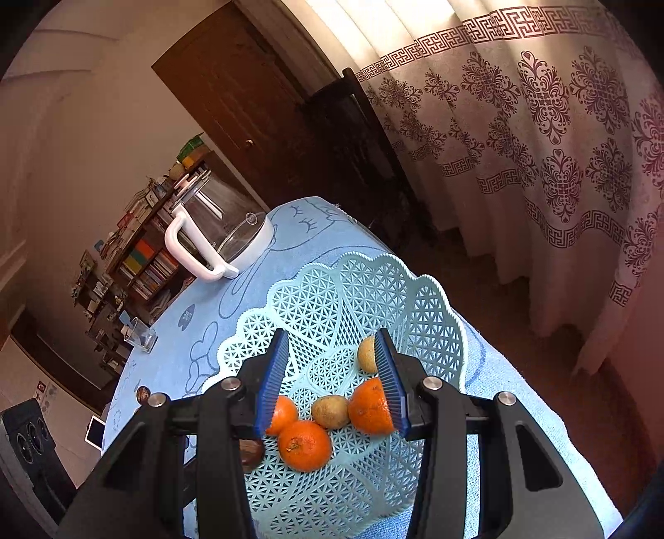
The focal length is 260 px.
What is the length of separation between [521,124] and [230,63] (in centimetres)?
195.9

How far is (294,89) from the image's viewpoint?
1.528 metres

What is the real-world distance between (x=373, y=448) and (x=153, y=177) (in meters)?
2.253

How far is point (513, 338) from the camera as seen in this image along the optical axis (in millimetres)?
615

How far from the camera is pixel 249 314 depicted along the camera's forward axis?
0.234 metres

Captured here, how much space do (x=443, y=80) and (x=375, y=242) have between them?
0.440m

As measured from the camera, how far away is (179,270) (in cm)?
206.3

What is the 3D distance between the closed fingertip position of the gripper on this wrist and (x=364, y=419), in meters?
0.053

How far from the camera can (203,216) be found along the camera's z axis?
1.322 ft

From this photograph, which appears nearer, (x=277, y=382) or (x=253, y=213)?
(x=277, y=382)

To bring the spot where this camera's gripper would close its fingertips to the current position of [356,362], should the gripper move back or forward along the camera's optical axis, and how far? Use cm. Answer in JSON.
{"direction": "forward", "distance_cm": 6.5}

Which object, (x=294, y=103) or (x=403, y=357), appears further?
(x=294, y=103)

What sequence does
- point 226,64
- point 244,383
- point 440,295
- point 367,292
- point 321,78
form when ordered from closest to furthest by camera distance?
point 244,383
point 440,295
point 367,292
point 321,78
point 226,64

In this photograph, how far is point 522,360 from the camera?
558 mm

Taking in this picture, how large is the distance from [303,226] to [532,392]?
382 millimetres

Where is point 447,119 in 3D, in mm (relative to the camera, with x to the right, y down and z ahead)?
(345, -443, 589)

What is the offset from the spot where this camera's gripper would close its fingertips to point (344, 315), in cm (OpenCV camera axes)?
(1.2, 0.2, 9.0)

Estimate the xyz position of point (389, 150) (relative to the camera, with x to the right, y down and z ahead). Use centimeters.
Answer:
(26.0, -52.3, 99.3)

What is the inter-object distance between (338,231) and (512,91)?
0.396 m

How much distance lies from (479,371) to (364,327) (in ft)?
0.325

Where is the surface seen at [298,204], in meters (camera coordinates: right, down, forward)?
(-0.065, -0.141, 0.519)

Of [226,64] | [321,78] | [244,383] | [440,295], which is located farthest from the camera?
[226,64]

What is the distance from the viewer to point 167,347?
0.444 metres

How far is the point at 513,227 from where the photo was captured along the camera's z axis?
60.1 centimetres

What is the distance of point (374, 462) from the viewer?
0.127 metres

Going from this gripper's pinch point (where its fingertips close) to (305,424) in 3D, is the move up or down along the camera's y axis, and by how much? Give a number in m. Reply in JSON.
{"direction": "down", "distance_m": 0.066}

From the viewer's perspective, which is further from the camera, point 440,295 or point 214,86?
point 214,86
